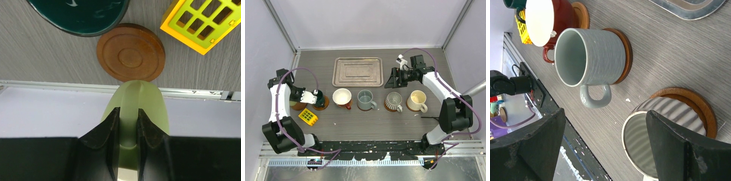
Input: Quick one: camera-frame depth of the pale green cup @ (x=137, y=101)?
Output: 5.5 inches
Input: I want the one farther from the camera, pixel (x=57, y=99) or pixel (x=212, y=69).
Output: pixel (x=57, y=99)
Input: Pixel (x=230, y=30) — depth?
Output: 6.4 inches
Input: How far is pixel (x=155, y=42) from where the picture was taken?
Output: 8.8 inches
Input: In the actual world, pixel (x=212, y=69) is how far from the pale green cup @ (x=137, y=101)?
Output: 6.6 inches
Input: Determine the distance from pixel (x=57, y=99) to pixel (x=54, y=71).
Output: 5.2 inches
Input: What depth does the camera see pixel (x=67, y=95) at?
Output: 18.0 inches
